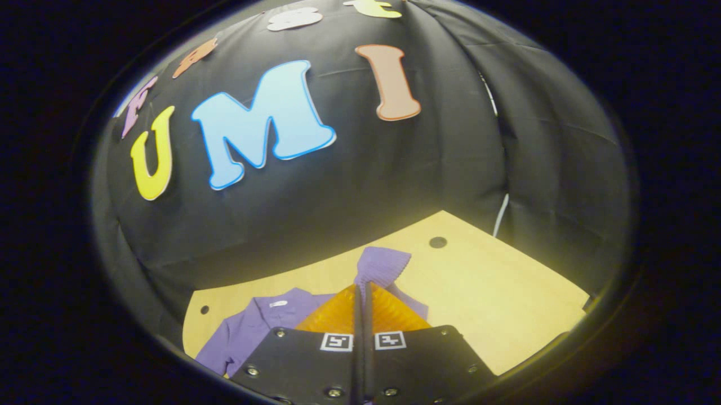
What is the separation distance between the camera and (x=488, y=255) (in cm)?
37.7

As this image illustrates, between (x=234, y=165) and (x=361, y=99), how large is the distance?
1.220 ft

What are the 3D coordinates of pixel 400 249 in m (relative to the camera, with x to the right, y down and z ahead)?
(0.115, 0.142, 0.511)

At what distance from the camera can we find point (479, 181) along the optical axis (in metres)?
0.555

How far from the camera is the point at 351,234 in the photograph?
1.783 ft

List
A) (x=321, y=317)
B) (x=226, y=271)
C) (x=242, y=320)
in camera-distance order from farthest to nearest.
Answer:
1. (x=226, y=271)
2. (x=242, y=320)
3. (x=321, y=317)

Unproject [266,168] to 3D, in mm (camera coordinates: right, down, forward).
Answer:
(-233, -107, 388)

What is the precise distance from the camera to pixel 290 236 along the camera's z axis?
0.483 meters

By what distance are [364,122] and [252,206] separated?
38.1cm

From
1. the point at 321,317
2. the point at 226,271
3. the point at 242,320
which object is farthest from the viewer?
the point at 226,271

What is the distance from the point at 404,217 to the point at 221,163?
0.581 meters

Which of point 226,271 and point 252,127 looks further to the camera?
point 226,271

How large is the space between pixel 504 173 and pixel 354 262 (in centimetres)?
66.5

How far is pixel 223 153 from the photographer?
0.339 m

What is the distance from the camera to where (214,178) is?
35.5 centimetres

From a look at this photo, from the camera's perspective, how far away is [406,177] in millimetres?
525

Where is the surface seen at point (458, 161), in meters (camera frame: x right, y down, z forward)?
(0.329, -0.177, 0.533)

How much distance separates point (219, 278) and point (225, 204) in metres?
0.349

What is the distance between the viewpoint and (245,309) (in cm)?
35.3

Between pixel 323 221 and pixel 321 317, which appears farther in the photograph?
pixel 323 221

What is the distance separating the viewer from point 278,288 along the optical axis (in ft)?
1.483

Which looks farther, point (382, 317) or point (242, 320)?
point (242, 320)

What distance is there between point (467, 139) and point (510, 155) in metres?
0.199
